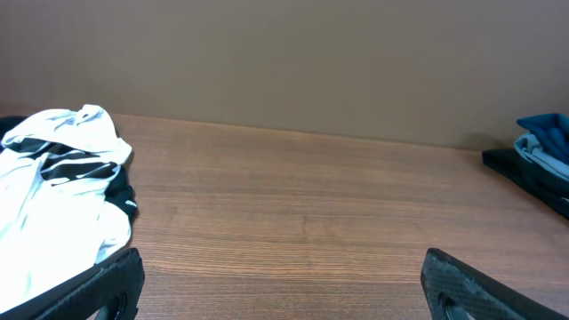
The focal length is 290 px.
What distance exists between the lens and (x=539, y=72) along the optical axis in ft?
1.95

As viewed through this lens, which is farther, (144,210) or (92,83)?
(92,83)

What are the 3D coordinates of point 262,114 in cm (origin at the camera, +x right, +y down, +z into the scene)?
(-4.8, -9.8, 60.5)

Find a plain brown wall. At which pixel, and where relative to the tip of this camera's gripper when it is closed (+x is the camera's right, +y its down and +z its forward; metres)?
(284, 62), offset (0.000, -0.220, 0.453)

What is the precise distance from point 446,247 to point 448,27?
404 millimetres

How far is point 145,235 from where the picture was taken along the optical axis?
320 millimetres

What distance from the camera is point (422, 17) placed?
518 mm

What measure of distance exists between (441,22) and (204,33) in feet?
1.41

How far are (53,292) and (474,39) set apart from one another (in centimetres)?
68.7

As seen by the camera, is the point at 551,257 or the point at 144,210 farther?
the point at 551,257

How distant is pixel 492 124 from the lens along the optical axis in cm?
65.9

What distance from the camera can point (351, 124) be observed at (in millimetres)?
633

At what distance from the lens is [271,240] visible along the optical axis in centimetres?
34.1

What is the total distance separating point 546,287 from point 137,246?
18.56 inches

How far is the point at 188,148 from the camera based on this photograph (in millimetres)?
502

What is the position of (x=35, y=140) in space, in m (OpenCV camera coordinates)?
(-0.326, -0.027, 0.372)

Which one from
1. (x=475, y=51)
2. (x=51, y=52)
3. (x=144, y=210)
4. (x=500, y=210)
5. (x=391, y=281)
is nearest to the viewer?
(x=391, y=281)

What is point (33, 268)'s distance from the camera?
0.25 meters
